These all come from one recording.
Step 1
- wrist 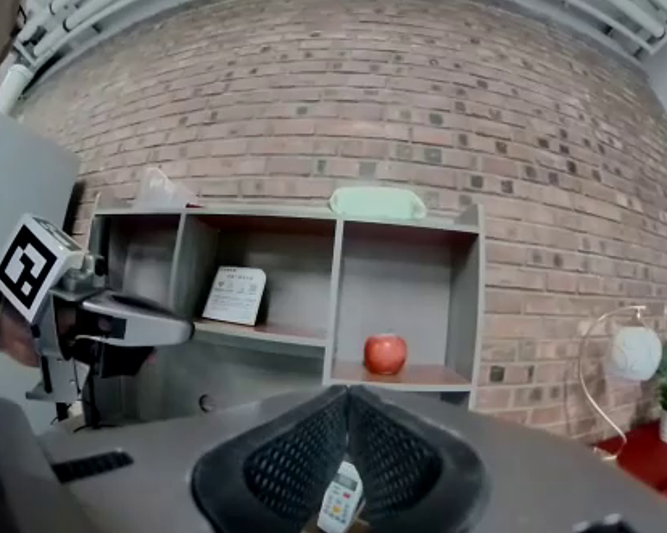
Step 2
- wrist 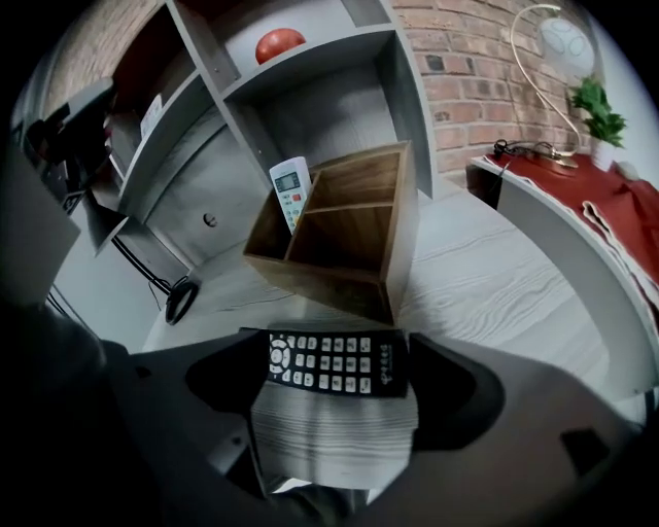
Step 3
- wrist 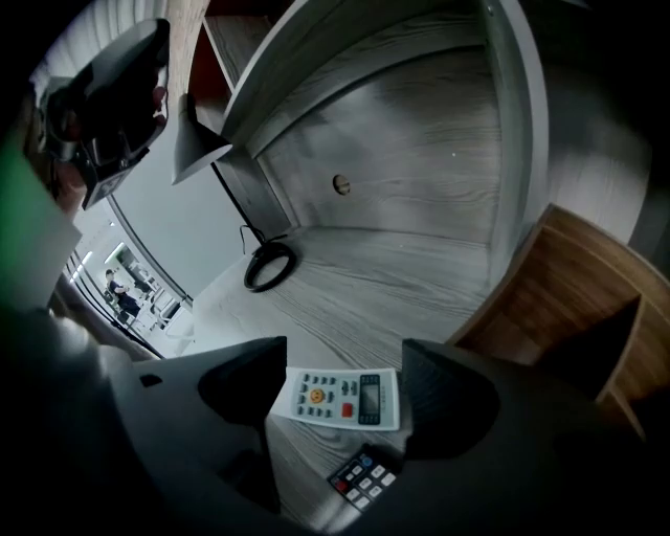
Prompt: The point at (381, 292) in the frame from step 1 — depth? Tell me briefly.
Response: That's 520 millimeters.

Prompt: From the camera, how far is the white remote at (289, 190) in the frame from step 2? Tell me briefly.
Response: The depth is 187 millimeters.

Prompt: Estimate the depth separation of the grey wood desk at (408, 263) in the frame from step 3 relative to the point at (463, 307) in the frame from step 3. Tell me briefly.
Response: 86 millimeters.

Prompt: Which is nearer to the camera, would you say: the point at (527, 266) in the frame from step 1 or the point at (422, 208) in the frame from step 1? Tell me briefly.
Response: The point at (422, 208) in the frame from step 1, it seems.

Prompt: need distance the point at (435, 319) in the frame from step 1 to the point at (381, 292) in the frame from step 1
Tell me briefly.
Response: I'd say 138 millimeters.

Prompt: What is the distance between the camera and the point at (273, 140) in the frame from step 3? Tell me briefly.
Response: That's 340 millimeters.

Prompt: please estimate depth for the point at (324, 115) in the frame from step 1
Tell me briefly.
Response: Close to 593 millimeters.

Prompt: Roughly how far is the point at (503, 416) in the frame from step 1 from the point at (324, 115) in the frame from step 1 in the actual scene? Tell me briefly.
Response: 909 millimeters or so.

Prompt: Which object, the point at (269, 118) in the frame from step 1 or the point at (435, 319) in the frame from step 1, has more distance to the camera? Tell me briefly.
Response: The point at (269, 118) in the frame from step 1 is further away.

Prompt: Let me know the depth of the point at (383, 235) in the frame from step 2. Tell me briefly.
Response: I'd say 132 millimeters.

